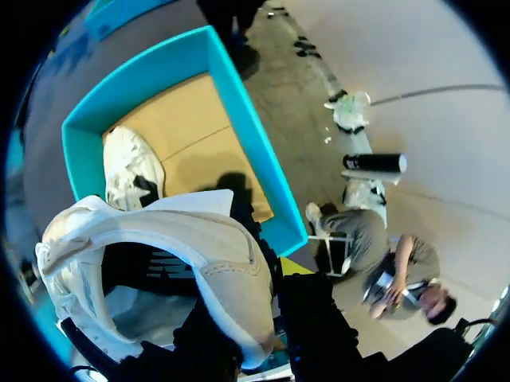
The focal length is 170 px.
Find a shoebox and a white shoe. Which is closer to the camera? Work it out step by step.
Shoebox: at (179, 93), depth ≈ 26.3 cm
White shoe: at (312, 211), depth ≈ 126.2 cm
Compare the depths: 26.3 < 126.2
Closer to the camera: shoebox
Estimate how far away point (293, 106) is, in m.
1.128
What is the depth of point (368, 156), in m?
1.073
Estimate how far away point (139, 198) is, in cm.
20.7
